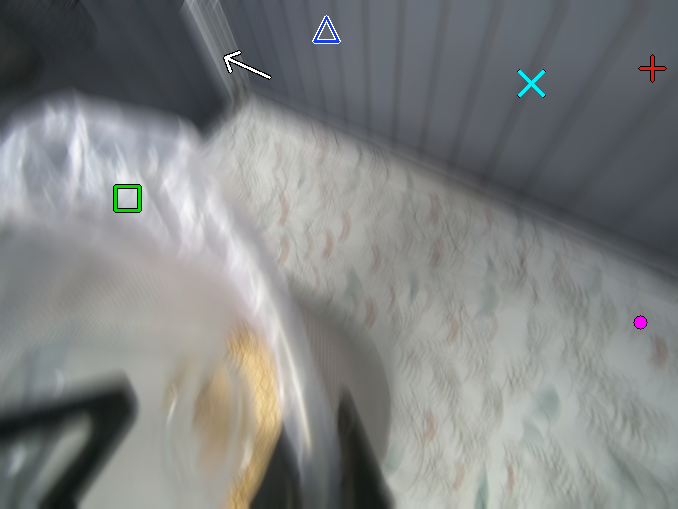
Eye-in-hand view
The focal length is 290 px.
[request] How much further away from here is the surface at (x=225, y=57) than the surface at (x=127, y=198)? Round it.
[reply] Roughly 49 centimeters farther from the camera.
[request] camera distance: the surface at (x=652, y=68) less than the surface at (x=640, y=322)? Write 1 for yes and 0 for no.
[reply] 1
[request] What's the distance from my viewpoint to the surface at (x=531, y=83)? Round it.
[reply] Depth: 33 centimeters.
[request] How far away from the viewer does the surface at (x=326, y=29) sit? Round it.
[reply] 44 centimeters.
